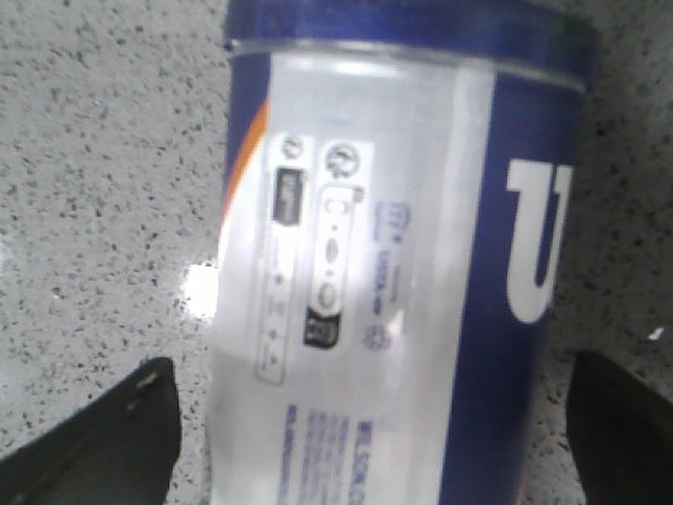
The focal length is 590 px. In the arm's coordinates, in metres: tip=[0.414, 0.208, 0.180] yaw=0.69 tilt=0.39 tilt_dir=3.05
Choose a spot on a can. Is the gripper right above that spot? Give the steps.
Can: pixel (406, 113)
Going straight down, the gripper lands at: (389, 400)
Error right in the image: about 0.009 m
Error up in the image: about 0.053 m
Image right, in the arm's axes = (cos(yaw), sin(yaw)) = (cos(0.69), sin(0.69)) = (0.771, 0.637)
Image up, in the arm's axes = (-sin(yaw), cos(yaw)) = (-0.637, 0.771)
Move = error right * image right + error up * image up = 0.009 * (0.771, 0.637) + 0.053 * (-0.637, 0.771) = (-0.027, 0.047) m
New position = tip + move = (0.414, 0.208) + (-0.027, 0.047) = (0.387, 0.255) m
Distance to move = sqrt((-0.027)^2 + 0.047^2) = 0.054 m
Lined up (within 0.02 m)? 0.054 >= 0.02, so no
